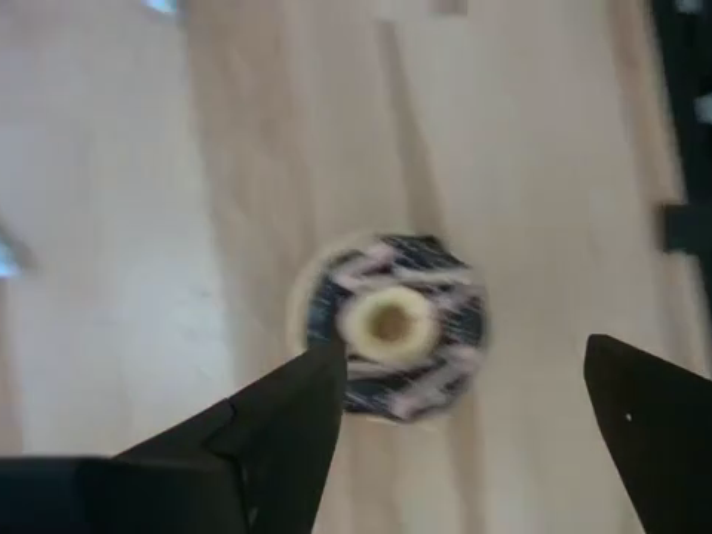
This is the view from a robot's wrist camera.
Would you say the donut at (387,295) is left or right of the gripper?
left
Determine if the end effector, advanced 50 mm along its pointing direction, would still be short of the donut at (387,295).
Yes
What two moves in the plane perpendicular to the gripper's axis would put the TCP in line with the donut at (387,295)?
Left: 28 mm, down: 23 mm
